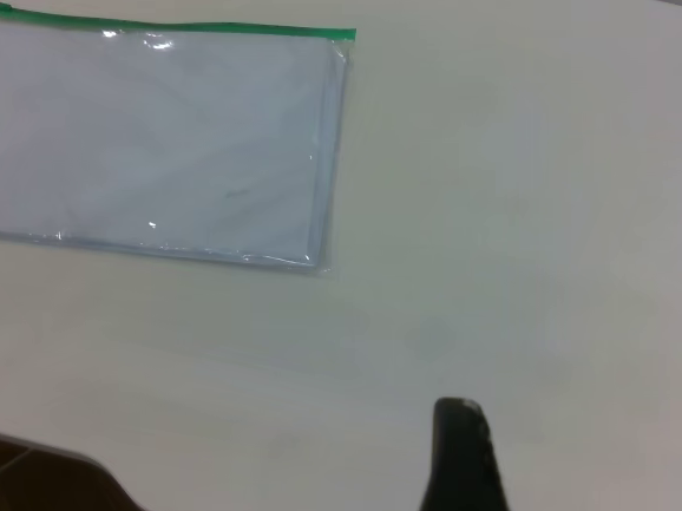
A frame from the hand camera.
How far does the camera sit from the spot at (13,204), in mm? 537 mm
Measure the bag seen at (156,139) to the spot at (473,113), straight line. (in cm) 26.6 cm
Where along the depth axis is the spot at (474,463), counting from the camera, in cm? 10.2 cm
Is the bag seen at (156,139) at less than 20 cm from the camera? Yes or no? no
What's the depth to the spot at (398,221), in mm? 555 mm
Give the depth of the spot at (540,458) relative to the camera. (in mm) 471 mm
